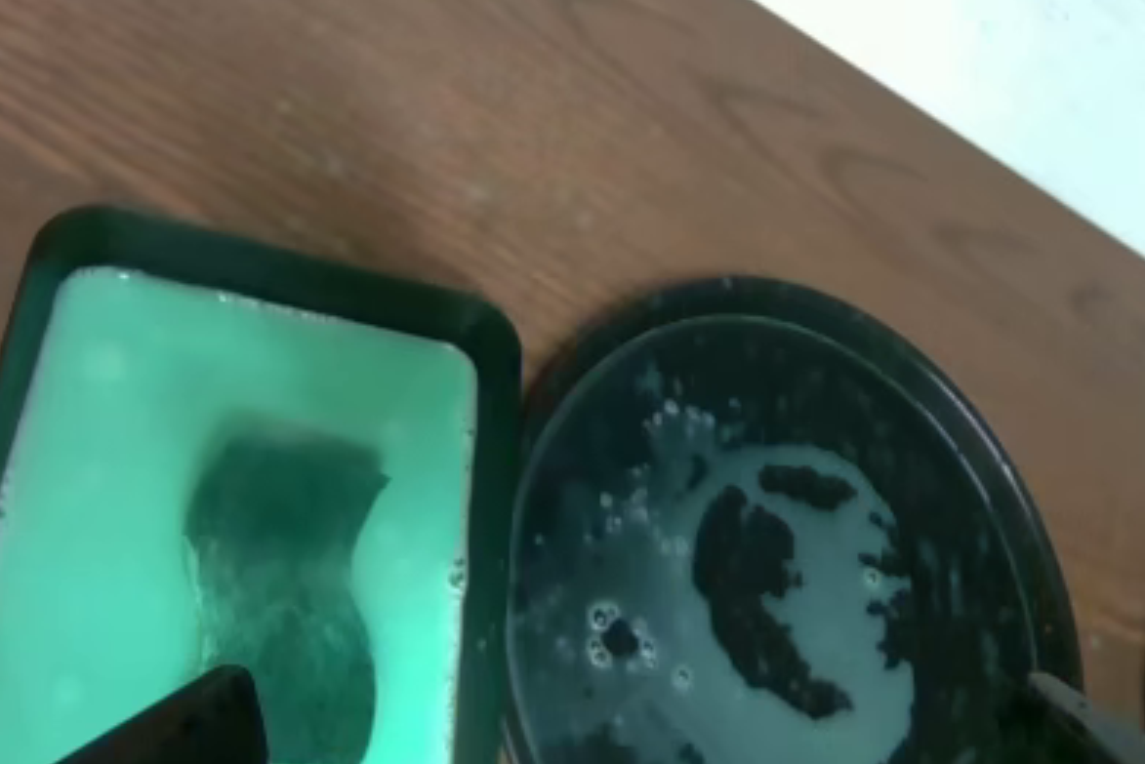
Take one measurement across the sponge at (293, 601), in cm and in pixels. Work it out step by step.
Physical size ≈ 5.7 cm
Opposite edges: (197, 597), (355, 604)
Apparent size = √((355 − 197)² + (604 − 597)²) = 158 px
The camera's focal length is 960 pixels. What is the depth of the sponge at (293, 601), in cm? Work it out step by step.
Depth = focal length × physical size ÷ apparent size = 960 × 5.7 ÷ 158 = 34.6 cm
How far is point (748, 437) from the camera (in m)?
0.500
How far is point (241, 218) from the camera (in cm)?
41.4
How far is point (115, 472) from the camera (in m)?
0.348
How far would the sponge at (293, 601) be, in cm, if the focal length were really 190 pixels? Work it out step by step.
Depth = focal length × physical size ÷ apparent size = 190 × 5.7 ÷ 158 = 6.9 cm
